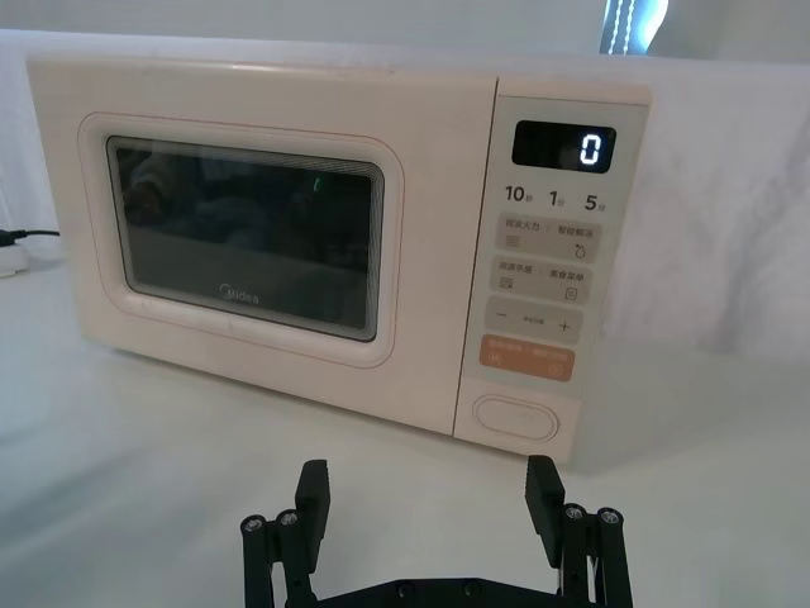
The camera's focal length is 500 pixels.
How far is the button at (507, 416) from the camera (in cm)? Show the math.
Real span ≈ 5.5 cm
Endpoints: (475, 409), (557, 427)
Apparent span = sqrt((557 - 475)^2 + (427 - 409)^2) = 84 px
Depth = focal length * real span / apparent span = 500 * 5.5 / 84 = 32.7 cm
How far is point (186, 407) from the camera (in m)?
0.388
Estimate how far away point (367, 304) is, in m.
0.350
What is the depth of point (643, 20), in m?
0.604
